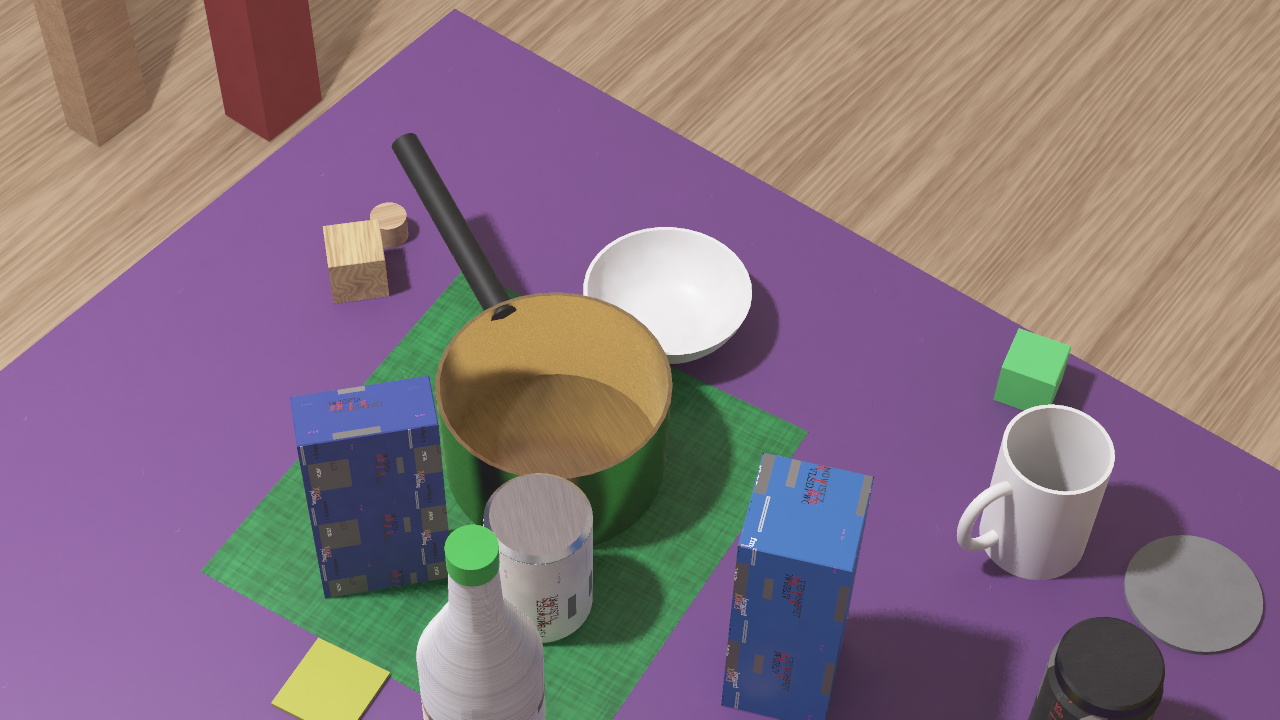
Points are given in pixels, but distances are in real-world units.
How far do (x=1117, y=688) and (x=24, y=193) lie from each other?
77.41 inches

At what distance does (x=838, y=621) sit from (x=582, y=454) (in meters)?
0.312

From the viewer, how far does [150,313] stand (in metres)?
1.626

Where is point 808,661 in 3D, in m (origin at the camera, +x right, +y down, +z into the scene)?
(0.110, 0.198, 1.344)

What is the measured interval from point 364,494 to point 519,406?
0.728 feet

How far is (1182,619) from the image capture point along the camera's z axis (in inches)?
57.66

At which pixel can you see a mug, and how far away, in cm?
(1036, 514), 142.7 cm

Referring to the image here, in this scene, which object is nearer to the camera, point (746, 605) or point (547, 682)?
point (746, 605)

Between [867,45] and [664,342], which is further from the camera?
[867,45]

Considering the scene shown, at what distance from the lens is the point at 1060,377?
1572 millimetres

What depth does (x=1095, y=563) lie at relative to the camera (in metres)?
1.498

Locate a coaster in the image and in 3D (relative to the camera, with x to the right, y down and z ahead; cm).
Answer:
[1193, 594], at (39.9, 16.9, 147.8)

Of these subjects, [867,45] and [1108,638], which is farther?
[867,45]

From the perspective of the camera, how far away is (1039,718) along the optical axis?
1362 mm

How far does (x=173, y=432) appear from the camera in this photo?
155.4cm

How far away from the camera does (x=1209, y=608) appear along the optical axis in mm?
1471

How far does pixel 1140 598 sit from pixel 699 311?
0.409 m

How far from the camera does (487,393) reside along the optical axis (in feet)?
5.171

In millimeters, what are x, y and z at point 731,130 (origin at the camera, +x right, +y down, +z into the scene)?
(131, -329, 2941)
